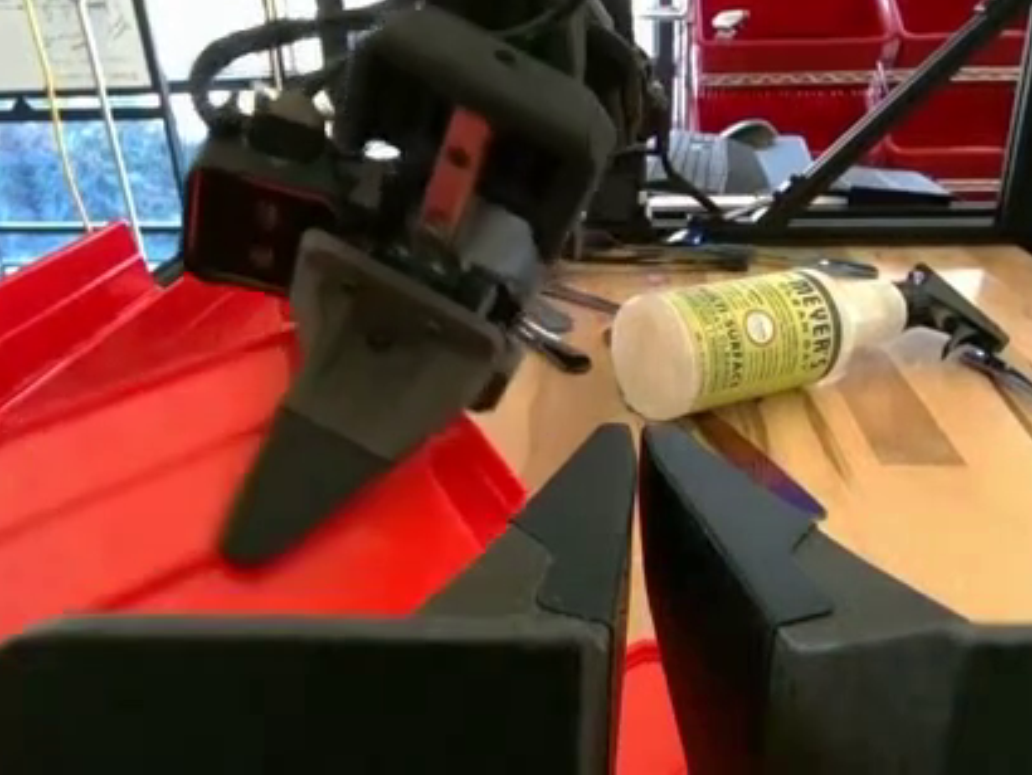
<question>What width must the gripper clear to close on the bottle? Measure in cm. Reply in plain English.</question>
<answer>The breadth of the bottle is about 6.6cm.</answer>
